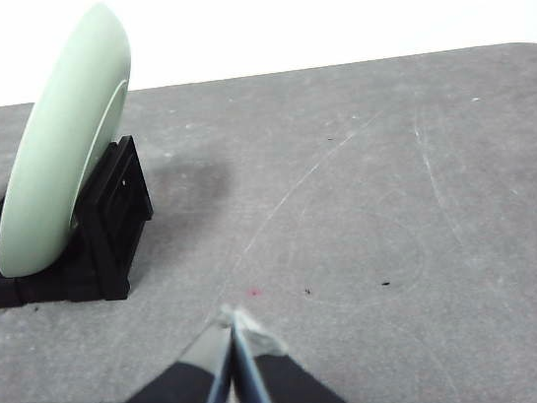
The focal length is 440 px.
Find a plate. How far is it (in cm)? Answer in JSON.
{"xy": [73, 122], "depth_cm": 23.6}
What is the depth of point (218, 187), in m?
0.439
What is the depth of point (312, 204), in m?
0.391
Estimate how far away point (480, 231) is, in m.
0.332
